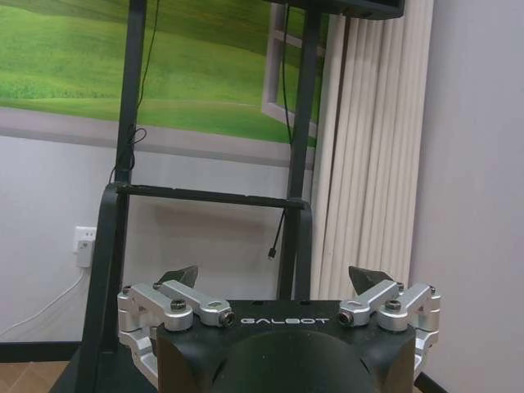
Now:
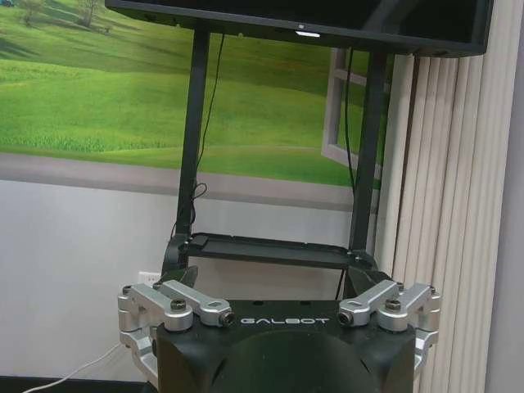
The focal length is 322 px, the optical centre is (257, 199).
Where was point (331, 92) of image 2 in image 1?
[270, 52]
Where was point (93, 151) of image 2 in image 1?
[21, 97]
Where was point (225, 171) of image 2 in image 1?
[166, 125]
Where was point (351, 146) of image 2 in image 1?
[288, 104]
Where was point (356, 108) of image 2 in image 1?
[293, 68]
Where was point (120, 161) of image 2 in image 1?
[53, 110]
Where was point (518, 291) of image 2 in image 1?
[431, 233]
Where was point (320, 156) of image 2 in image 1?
[260, 114]
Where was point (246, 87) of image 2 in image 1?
[187, 41]
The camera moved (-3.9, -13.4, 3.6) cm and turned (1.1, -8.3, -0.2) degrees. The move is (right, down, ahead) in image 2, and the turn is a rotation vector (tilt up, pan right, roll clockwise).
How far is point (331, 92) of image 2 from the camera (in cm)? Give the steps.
Same point in image 1: (270, 52)
Lens distortion: small
Without the rotation = (270, 52) rotated by (-1.1, 8.3, 0.2) degrees = (318, 57)
Disparity in y = 57 − 92 = -35 px
Pixels from centre = 57 − 199 = -142 px
Depth = (focal length × move down − pixels from centre × move ahead) / disparity = (322 × (-13.4) − (-142) × 3.6) / (-35) = (-4314.8 − (-511.2)) / (-35) = -3803.6 / (-35) = 108.7 cm
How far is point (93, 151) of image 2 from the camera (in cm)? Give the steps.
Same point in image 1: (21, 97)
Lens distortion: small
Without the rotation = (21, 97) rotated by (-1.1, 8.3, 0.2) degrees = (88, 112)
Disparity in y = 112 − 151 = -39 px
Pixels from centre = 112 − 199 = -87 px
Depth = (focal length × move down − pixels from centre × move ahead) / disparity = (322 × (-13.4) − (-87) × 3.6) / (-39) = (-4314.8 − (-313.2)) / (-39) = -4001.6 / (-39) = 102.6 cm
